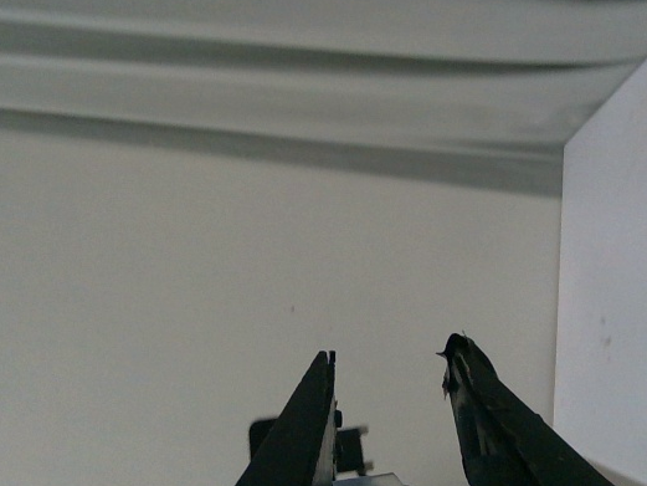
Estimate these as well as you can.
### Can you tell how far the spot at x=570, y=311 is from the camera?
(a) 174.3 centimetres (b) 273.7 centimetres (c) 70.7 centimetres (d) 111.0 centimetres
(c)

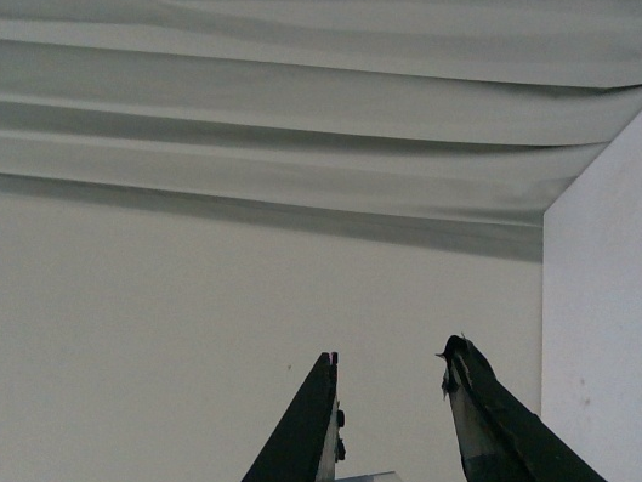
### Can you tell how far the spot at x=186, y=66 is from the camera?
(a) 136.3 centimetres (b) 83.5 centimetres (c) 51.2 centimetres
(c)

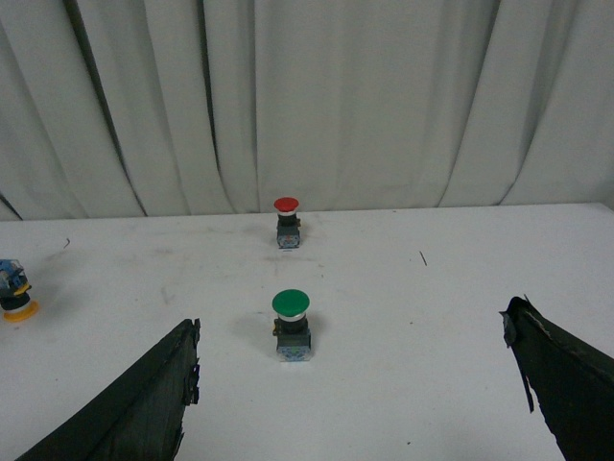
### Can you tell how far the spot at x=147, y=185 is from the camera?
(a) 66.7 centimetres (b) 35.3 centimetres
(a)

